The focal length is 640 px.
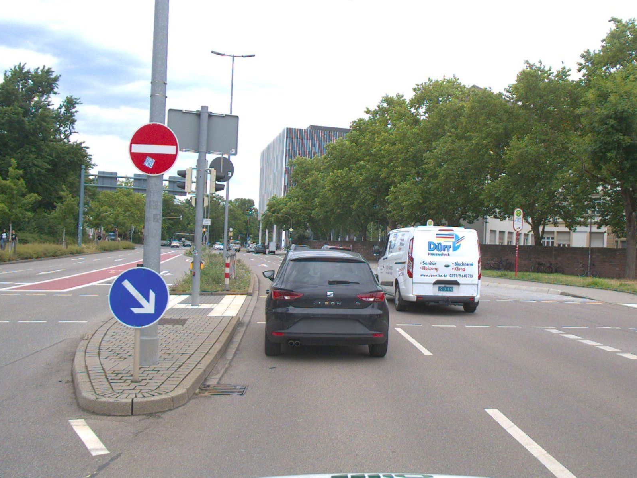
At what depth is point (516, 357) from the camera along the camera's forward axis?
30.8 feet

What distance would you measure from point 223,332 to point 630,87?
1005 inches

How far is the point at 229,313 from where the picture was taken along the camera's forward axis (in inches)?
575

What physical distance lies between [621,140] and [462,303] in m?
18.3

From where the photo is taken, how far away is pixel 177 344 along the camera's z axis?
9489mm

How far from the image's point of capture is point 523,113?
52.0 m

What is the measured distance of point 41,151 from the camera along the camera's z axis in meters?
67.8

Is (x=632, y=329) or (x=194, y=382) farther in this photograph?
(x=632, y=329)

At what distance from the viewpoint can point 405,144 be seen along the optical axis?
61349mm

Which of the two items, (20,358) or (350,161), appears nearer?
(20,358)

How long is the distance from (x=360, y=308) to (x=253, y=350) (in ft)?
8.01

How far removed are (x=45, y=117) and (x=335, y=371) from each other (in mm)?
66829

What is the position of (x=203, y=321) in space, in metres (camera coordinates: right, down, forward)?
(-2.15, 1.48, 12.17)

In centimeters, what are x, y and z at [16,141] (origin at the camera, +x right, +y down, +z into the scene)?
(-3030, -937, 6591)

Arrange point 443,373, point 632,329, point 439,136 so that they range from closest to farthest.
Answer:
point 443,373, point 632,329, point 439,136

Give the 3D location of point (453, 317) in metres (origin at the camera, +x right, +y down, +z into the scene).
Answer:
(3.09, 1.72, 14.64)

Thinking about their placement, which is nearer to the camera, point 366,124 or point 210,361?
point 210,361

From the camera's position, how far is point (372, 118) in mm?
76542

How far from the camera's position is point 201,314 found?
564 inches

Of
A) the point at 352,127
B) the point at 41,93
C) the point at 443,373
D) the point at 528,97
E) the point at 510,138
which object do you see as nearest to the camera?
the point at 443,373

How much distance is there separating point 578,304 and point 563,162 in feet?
112

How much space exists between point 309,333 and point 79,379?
2.64 metres

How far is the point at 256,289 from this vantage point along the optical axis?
72.6ft
